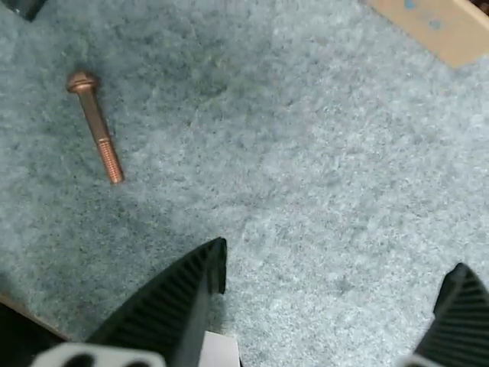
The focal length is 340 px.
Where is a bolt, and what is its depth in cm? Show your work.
Location: (95, 126)
Edge pixels: (76, 71), (122, 170)
Apparent size = √((122 − 76)² + (170 − 71)²) = 109 px
Actual size ≈ 6.7 cm
Distance from the camera = focal length × actual size ÷ apparent size = 340 × 6.7 ÷ 109 = 20.9 cm
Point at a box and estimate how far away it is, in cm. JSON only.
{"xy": [435, 23], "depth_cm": 22.3}
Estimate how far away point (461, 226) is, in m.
0.252
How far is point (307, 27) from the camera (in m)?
0.238
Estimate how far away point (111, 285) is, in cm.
23.0
